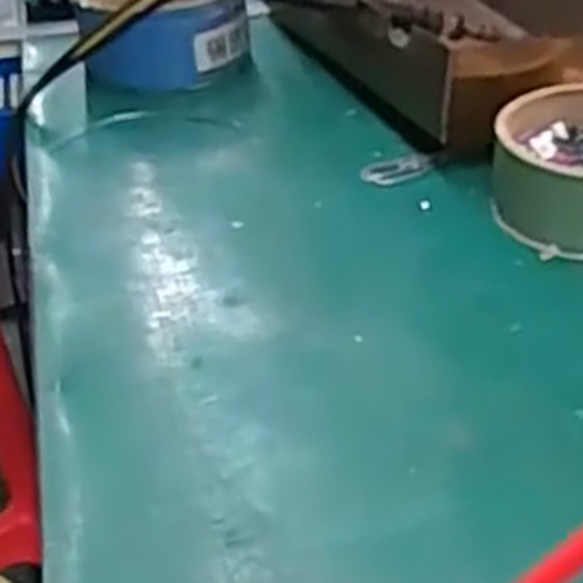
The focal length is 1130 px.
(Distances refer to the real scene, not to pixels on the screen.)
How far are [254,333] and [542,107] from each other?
0.243 meters

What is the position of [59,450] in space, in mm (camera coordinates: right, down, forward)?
(-100, 69, 498)

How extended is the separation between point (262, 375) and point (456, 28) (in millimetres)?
366

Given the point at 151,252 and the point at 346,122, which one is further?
the point at 346,122

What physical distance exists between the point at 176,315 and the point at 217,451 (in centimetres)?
11.4

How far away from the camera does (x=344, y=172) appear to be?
28.25 inches

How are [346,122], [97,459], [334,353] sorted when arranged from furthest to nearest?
[346,122], [334,353], [97,459]

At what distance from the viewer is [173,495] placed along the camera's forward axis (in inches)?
18.91

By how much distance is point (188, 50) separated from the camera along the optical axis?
83.8 cm

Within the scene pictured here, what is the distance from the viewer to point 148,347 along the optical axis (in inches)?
22.25

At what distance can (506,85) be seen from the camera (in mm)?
697

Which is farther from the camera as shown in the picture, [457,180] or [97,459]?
[457,180]

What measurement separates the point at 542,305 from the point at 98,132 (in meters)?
0.345

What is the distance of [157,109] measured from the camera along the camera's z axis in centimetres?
81.3

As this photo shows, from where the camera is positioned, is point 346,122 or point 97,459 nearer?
point 97,459

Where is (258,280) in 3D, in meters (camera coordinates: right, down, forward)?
(-0.017, -0.006, 0.606)

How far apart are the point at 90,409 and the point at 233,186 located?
22.5 cm

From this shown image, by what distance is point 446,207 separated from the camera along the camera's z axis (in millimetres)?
671

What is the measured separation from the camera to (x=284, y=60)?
2.897 feet

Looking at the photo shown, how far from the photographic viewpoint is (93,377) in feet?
1.793

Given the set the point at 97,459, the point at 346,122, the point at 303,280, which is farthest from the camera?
the point at 346,122

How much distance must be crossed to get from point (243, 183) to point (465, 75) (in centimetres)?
15.4

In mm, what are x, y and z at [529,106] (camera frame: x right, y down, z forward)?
(143, -112, 673)
